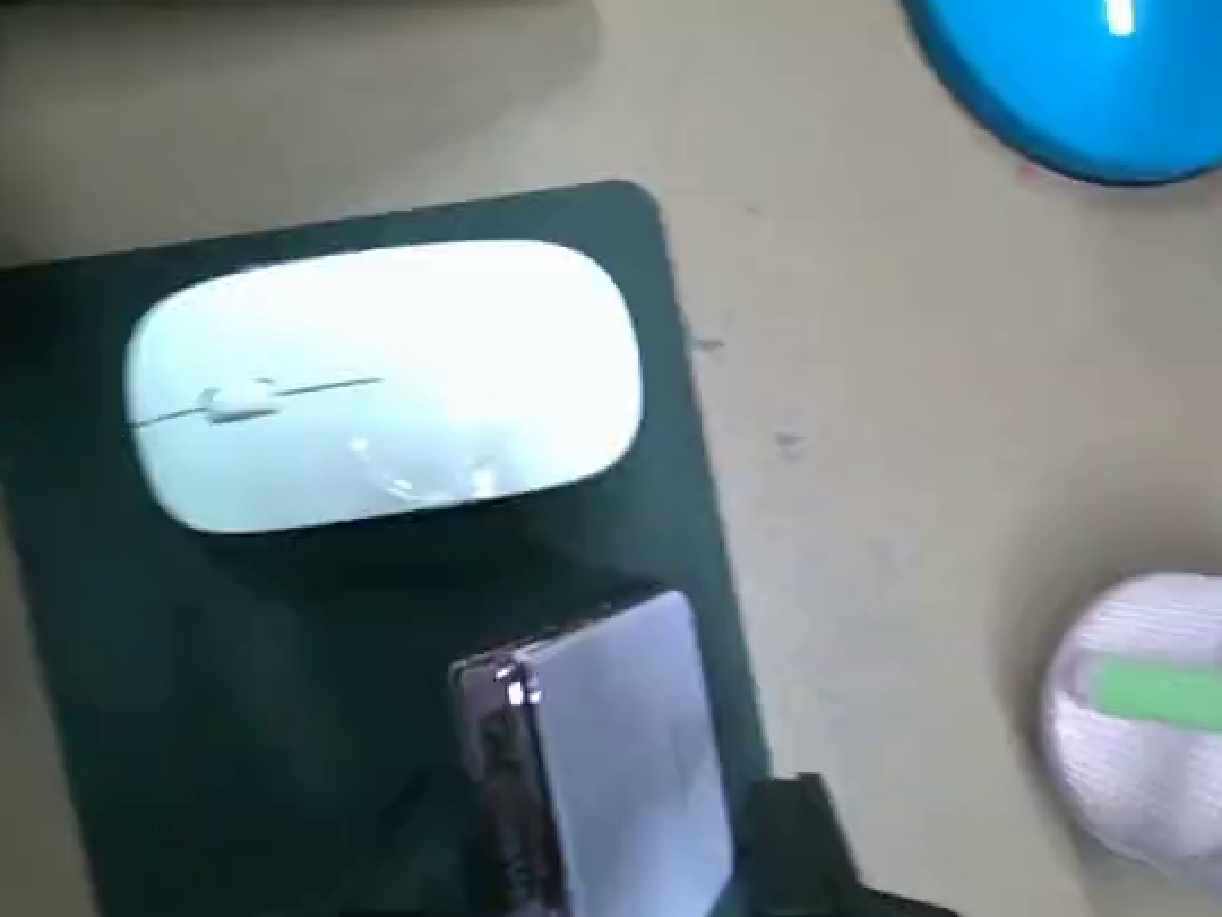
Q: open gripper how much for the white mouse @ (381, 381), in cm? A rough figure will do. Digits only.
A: 6
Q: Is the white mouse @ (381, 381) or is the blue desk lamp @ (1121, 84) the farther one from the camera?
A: blue desk lamp
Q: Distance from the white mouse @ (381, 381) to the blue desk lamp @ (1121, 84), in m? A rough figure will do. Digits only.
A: 0.21
